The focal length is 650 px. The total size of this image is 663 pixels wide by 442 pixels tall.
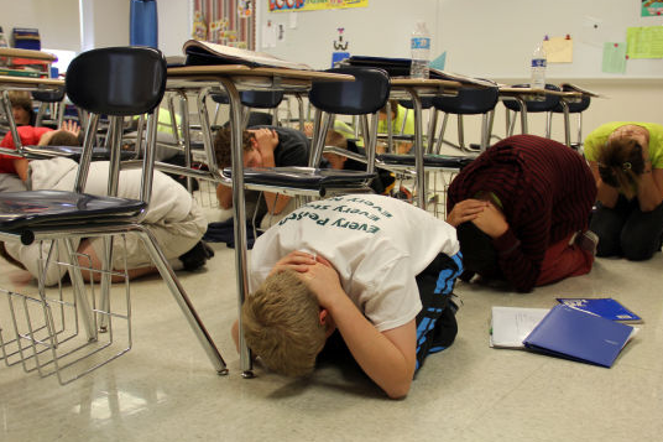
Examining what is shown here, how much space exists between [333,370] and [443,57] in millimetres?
4241

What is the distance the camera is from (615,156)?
102 inches

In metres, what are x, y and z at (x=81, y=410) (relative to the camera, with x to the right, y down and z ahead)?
(-0.50, 0.38, 1.31)

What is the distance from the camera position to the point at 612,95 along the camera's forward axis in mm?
5698

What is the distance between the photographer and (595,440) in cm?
121

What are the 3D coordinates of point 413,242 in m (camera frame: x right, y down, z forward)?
(0.18, 0.05, 1.45)

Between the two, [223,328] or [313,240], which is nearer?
[313,240]

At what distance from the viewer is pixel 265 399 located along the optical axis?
54.1 inches

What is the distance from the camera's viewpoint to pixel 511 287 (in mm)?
2303

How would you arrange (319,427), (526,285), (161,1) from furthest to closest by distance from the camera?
(161,1)
(526,285)
(319,427)

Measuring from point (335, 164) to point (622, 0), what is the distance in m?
3.50

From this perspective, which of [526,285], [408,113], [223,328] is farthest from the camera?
[408,113]

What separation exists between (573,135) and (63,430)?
575 cm

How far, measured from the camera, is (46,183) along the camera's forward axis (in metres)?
2.20

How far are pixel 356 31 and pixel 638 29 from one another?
2.64 m

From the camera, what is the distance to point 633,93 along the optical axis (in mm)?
5617

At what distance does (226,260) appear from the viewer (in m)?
2.67

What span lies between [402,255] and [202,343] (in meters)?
0.51

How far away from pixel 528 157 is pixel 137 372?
134 cm

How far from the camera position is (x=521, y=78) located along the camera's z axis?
5.93 m

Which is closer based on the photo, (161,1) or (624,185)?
(624,185)

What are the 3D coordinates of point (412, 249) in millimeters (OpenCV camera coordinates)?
(179, 63, 1433)

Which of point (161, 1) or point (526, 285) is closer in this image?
point (526, 285)
